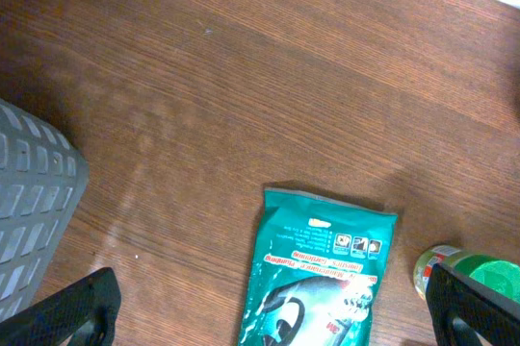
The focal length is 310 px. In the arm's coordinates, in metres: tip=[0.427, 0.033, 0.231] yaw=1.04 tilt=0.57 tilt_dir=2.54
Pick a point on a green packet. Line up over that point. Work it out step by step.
Green packet: pixel (325, 236)
Spot straight below the gripper: (263, 230)
Offset right in the image ≈ 0.061 m
Offset up in the image ≈ -0.006 m
Image right, in the arm's axes = (cos(yaw), sin(yaw)) = (cos(1.04), sin(1.04)) = (0.506, 0.862)
Image up, in the arm's axes = (-sin(yaw), cos(yaw)) = (-0.862, 0.506)
Move = offset right × image right + offset up × image up = 0.061 × (0.506, 0.862) + (-0.006) × (-0.862, 0.506) = (0.036, 0.050) m
New position = tip + move = (0.427, 0.033) + (0.036, 0.050) = (0.463, 0.083) m
Length of the move = √(0.036² + 0.050²) = 0.062 m
Lined up already (within 0.02 m)? 0.062 ≥ 0.02, so no
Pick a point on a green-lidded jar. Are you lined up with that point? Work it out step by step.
Green-lidded jar: pixel (491, 270)
Spot straight below the gripper: (263, 230)
Offset right in the image ≈ 0.188 m
Offset up in the image ≈ -0.028 m
Image right, in the arm's axes = (cos(yaw), sin(yaw)) = (cos(1.04), sin(1.04)) = (0.506, 0.862)
Image up, in the arm's axes = (-sin(yaw), cos(yaw)) = (-0.862, 0.506)
Move = offset right × image right + offset up × image up = 0.188 × (0.506, 0.862) + (-0.028) × (-0.862, 0.506) = (0.119, 0.148) m
New position = tip + move = (0.427, 0.033) + (0.119, 0.148) = (0.546, 0.181) m
Length of the move = √(0.119² + 0.148²) = 0.190 m
Lined up (within 0.02 m)? 0.190 ≥ 0.02, so no
